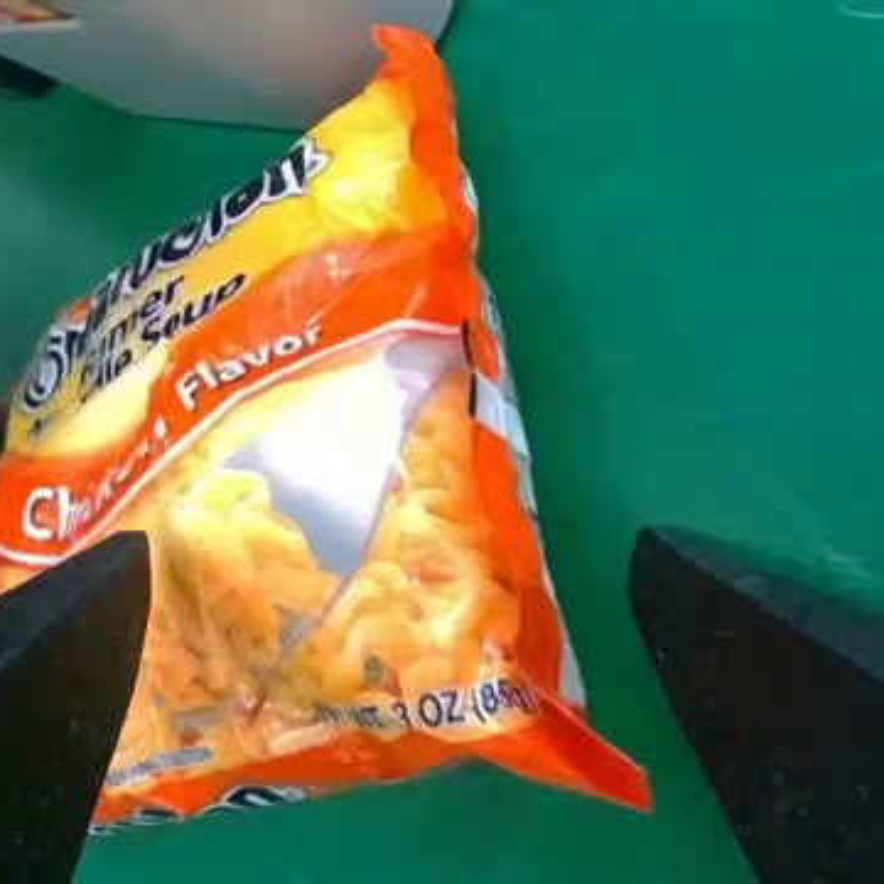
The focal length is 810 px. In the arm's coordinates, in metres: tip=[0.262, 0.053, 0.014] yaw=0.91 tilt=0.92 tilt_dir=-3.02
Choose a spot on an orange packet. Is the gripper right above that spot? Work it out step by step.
Orange packet: at (295, 467)
Going straight down, the gripper lands at: (414, 575)
Error right in the image ≈ -0.008 m
Error up in the image ≈ 0.014 m
Image right, in the arm's axes = (cos(yaw), sin(yaw)) = (cos(0.91), sin(0.91)) = (0.614, 0.790)
Image up, in the arm's axes = (-sin(yaw), cos(yaw)) = (-0.790, 0.614)
Move = error right × image right + error up × image up = -0.008 × (0.614, 0.790) + 0.014 × (-0.790, 0.614) = (-0.016, 0.002) m
Goal = tip + move = (0.262, 0.053) + (-0.016, 0.002) = (0.246, 0.055) m
Distance to move = √((-0.016)² + 0.002²) = 0.016 m
Lined up (within 0.02 m)? 0.016 < 0.02, so yes
